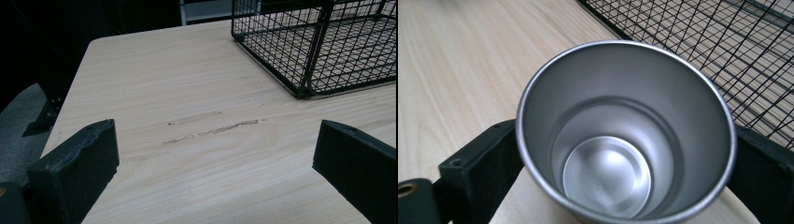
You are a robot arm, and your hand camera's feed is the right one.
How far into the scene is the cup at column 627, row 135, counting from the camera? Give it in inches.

5.0 inches

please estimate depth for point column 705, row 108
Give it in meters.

0.082 meters

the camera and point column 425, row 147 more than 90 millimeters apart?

Yes

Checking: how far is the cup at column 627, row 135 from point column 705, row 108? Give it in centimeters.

5.4 centimeters

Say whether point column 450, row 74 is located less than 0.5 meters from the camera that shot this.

Yes

